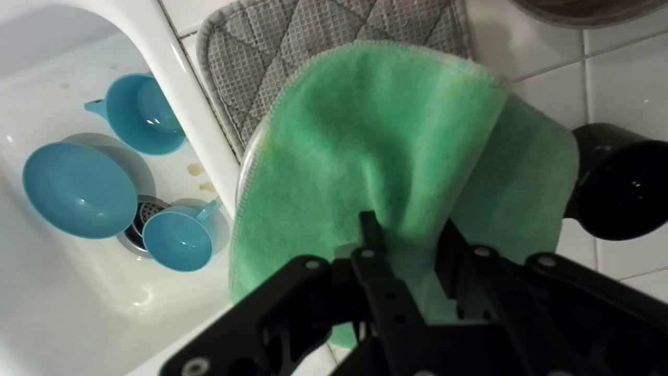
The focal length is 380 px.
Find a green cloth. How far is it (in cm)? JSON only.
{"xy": [404, 139], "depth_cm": 15.0}
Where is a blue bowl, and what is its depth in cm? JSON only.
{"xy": [77, 186], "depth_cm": 52.0}
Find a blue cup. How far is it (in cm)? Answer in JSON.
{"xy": [135, 110], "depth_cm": 46.1}
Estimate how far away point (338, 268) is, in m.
0.127
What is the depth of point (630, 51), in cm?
27.8
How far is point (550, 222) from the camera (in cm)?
18.1
